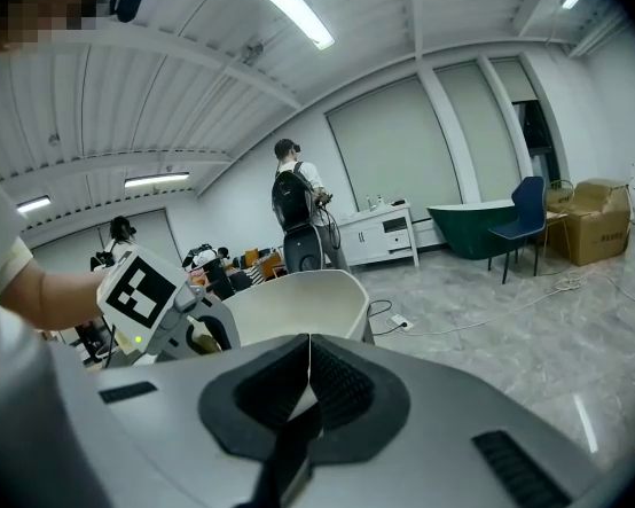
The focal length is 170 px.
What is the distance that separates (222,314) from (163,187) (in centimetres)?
464.5

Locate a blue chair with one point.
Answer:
[520, 224]

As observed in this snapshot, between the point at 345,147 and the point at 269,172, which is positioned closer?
the point at 345,147

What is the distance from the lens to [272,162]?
2926mm

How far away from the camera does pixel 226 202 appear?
3.707 m

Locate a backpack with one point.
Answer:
[296, 212]

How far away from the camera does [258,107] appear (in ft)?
6.729

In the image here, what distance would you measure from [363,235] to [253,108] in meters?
2.482

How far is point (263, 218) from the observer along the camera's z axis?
3.393 meters

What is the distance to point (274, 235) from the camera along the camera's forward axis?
3.395 m

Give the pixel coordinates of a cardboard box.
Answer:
[595, 221]

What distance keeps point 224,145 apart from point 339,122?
6.996 feet

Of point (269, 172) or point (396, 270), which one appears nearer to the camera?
point (396, 270)

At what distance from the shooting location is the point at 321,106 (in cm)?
227.0

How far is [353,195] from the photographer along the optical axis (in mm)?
2593

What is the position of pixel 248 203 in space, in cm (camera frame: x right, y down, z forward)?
(-146.7, -107.2, 343.9)

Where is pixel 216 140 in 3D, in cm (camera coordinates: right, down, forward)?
(-175.9, -198.6, 243.1)

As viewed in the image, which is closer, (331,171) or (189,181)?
(331,171)

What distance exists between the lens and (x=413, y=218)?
7.712ft

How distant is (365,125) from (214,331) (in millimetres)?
2949
